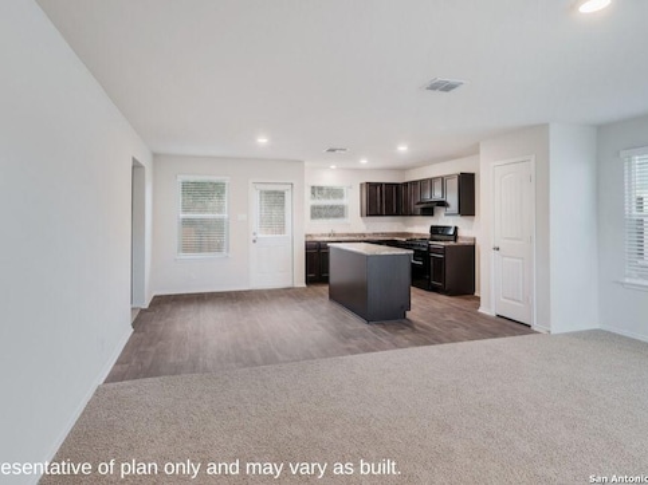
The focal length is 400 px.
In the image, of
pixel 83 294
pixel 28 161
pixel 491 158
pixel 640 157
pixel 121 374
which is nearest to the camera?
pixel 28 161

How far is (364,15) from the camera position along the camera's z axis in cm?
222

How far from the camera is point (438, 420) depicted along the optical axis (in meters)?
2.62

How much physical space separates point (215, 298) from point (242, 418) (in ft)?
13.8

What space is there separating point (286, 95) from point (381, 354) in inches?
101

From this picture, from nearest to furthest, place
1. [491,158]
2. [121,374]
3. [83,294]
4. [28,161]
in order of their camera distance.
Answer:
[28,161] → [83,294] → [121,374] → [491,158]

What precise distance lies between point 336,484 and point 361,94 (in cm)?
298

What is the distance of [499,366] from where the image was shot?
11.7 ft

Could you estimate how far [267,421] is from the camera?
8.54ft

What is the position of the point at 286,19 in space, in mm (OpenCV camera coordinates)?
(-212, -1255, 2265)

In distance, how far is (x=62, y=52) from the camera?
7.93 ft

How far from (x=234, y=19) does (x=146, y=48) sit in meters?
0.75

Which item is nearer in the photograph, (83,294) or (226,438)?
(226,438)

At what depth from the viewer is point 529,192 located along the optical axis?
489cm

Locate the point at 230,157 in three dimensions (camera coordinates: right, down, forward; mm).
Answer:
(-1650, -1495, 7070)

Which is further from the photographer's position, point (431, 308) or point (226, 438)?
point (431, 308)

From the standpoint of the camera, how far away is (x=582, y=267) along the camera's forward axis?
4778 millimetres

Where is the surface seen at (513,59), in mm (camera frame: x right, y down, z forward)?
(1325, -1283, 2831)

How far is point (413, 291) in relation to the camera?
24.2 ft

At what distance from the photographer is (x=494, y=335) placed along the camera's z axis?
4.56 m

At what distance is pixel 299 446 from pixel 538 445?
54.0 inches

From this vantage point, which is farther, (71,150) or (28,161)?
(71,150)

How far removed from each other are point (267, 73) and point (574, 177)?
12.3ft
